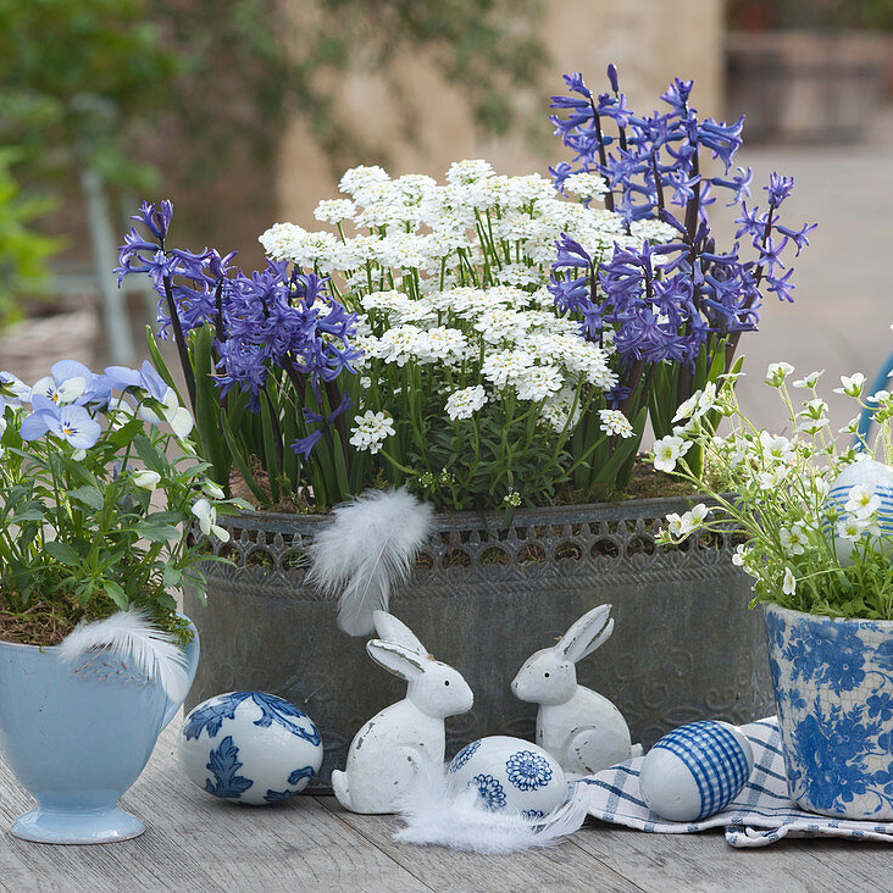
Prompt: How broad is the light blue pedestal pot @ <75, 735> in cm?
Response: About 10.2cm, judging by the image.

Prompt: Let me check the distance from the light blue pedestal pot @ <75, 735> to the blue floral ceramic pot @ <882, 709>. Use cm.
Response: Roughly 39.4cm.

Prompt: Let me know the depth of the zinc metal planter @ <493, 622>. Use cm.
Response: Maybe 124.9cm.

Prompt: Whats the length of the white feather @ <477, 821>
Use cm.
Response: Estimated 8.8cm.

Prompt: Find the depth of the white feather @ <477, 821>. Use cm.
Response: 117.8cm, roughly.

